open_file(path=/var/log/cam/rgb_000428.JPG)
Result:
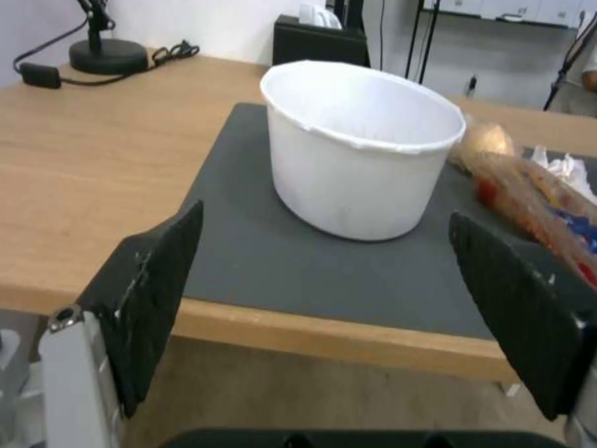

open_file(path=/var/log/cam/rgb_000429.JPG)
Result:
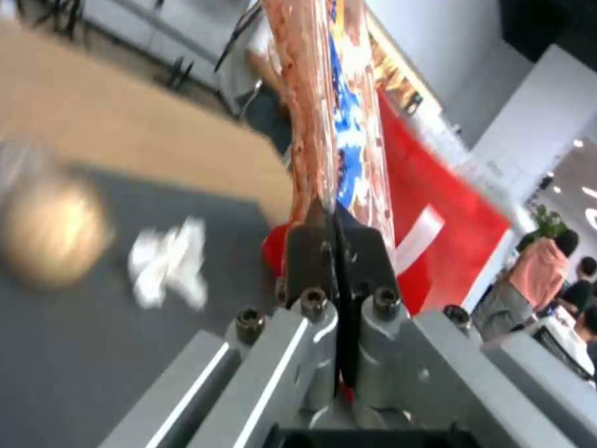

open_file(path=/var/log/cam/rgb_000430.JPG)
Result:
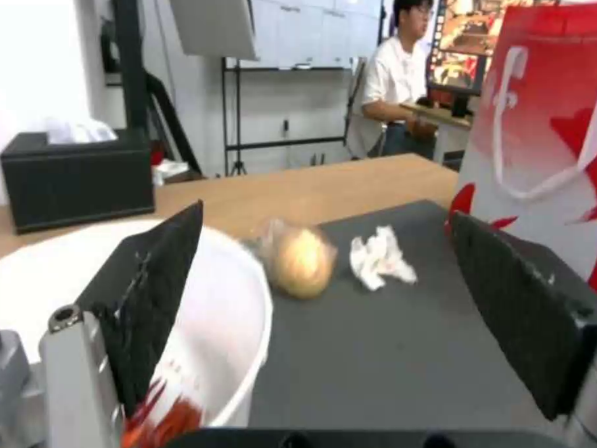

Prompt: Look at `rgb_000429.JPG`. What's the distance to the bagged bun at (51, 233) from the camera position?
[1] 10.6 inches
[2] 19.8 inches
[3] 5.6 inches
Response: [1]

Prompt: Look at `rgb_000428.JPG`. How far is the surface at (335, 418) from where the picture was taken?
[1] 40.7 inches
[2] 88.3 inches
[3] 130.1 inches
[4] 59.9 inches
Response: [1]

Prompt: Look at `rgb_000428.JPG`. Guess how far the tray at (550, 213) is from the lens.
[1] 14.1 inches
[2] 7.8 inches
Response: [1]

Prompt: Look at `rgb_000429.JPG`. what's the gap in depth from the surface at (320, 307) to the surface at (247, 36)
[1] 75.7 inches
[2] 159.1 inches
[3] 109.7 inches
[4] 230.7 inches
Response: [1]

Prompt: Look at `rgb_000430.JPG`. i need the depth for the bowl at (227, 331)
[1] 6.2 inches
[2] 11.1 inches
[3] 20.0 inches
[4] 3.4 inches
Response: [2]

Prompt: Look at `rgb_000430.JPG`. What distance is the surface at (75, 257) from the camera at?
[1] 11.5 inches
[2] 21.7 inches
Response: [1]

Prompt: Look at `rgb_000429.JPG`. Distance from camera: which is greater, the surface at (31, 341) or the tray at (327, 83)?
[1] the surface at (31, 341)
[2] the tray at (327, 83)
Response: [1]

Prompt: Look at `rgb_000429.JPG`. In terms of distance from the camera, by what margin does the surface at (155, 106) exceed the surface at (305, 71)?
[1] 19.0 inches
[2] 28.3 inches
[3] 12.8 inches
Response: [1]

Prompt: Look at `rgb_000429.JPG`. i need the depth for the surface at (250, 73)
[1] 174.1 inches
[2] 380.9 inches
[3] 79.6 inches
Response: [3]

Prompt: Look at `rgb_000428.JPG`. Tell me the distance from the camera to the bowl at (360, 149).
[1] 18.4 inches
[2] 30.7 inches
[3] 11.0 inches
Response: [3]

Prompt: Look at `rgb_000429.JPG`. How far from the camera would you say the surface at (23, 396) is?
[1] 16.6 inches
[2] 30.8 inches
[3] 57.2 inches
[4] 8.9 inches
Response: [4]

